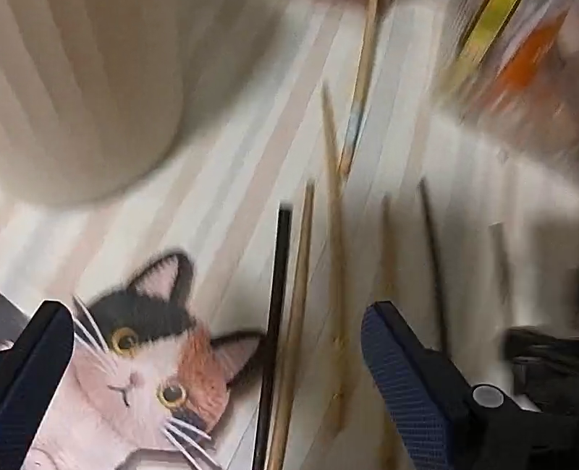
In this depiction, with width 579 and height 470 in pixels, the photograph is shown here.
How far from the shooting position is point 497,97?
302mm

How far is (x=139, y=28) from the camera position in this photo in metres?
0.17

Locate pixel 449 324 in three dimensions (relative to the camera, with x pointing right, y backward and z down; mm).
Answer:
(106, -273, 59)

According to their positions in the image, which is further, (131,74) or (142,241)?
(142,241)

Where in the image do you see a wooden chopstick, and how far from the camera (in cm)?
[294,345], 25.2 cm

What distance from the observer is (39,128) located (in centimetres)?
17.4

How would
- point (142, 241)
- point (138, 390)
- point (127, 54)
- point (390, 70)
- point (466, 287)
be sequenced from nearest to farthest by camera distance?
point (127, 54) < point (138, 390) < point (142, 241) < point (466, 287) < point (390, 70)

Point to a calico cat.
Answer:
(105, 399)

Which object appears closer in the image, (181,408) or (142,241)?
(181,408)

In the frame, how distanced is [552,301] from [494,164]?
0.12 m

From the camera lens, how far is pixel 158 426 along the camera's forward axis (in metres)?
0.22

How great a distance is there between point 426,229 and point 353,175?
0.06m

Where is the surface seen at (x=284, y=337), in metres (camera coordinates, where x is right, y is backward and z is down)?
(-0.002, -0.252, 0.059)

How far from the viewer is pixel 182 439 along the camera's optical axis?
222mm

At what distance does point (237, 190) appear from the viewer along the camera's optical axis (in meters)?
0.28

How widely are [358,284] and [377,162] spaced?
3.53 inches

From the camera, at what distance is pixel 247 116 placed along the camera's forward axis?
300mm

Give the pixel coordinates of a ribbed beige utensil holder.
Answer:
[23, 20]

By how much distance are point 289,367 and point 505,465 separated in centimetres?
19.2

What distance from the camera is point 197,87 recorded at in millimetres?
303
